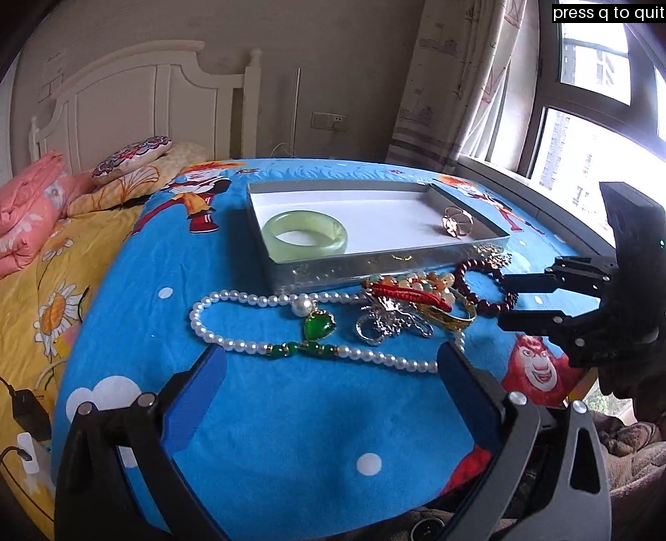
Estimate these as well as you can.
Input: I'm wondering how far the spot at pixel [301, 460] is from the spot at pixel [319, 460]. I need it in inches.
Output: 0.3 in
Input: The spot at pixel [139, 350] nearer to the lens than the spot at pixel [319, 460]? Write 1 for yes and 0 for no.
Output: 0
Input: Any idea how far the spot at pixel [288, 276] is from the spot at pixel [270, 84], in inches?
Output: 46.6 in
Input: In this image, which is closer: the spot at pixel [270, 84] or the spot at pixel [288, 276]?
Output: the spot at pixel [288, 276]
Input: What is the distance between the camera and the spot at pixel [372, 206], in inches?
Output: 13.3 in
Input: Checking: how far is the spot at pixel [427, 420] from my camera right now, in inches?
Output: 4.7 in
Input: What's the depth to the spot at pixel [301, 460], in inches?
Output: 3.9 in
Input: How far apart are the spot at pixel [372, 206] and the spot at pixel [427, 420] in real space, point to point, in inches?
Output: 11.0 in
